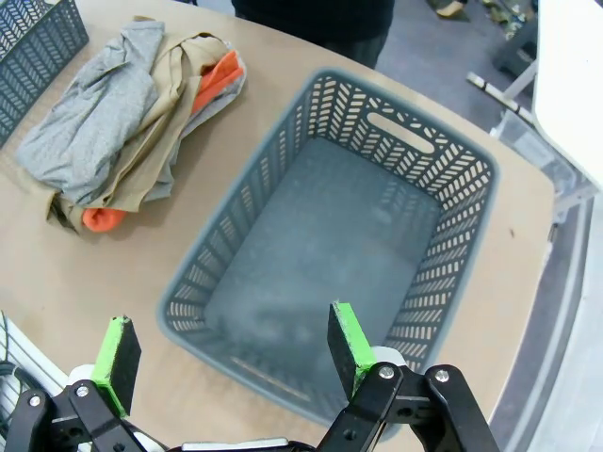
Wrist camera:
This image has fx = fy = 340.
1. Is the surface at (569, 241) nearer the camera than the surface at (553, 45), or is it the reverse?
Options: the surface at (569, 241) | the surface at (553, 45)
the surface at (553, 45)
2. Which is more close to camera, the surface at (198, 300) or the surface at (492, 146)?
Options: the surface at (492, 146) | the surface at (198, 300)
the surface at (198, 300)
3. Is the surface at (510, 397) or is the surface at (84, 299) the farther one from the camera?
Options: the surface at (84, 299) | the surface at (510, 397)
the surface at (510, 397)
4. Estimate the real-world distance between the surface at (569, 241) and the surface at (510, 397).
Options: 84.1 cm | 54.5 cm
84.1 cm
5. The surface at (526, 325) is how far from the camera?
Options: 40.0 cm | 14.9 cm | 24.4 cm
40.0 cm
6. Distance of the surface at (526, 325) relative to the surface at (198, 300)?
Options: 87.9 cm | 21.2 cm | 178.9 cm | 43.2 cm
43.2 cm
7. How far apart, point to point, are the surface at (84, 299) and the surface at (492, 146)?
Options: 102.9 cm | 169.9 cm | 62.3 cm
62.3 cm
